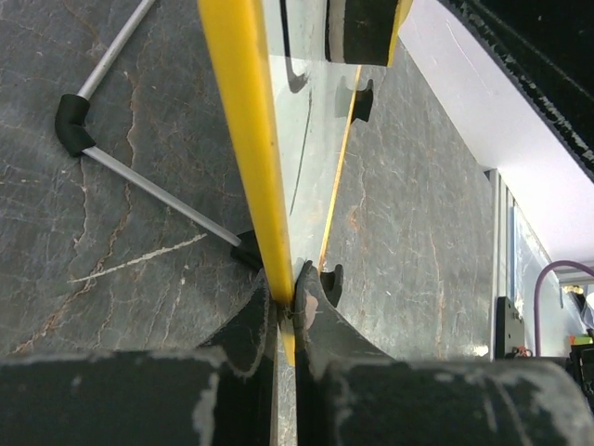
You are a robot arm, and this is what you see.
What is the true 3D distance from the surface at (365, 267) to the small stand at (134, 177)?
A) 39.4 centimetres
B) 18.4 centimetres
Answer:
B
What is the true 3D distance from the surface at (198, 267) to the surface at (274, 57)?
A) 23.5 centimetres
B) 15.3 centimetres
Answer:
B
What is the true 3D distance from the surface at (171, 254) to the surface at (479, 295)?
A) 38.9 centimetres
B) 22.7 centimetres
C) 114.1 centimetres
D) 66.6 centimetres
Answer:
A
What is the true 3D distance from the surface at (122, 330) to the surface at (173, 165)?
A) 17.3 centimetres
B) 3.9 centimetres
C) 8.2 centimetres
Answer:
C
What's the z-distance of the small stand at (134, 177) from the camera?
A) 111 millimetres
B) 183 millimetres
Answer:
B
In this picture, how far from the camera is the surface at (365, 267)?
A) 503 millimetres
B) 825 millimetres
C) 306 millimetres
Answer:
C
